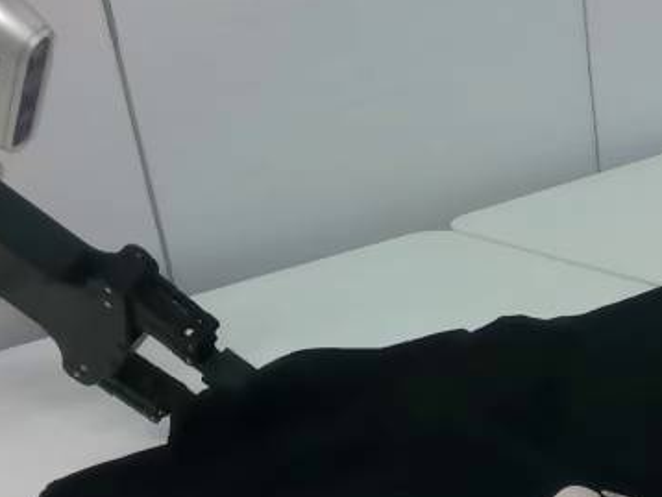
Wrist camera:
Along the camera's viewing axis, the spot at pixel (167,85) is 81.7 centimeters out.
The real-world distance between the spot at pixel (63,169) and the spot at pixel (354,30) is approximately 23.8 centimeters.
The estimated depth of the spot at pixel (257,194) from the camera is 86.1 centimeters.
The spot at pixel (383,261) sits 80.3 centimeters from the camera.
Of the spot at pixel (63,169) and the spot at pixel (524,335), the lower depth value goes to the spot at pixel (524,335).
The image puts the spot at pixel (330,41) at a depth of 85.5 centimeters.
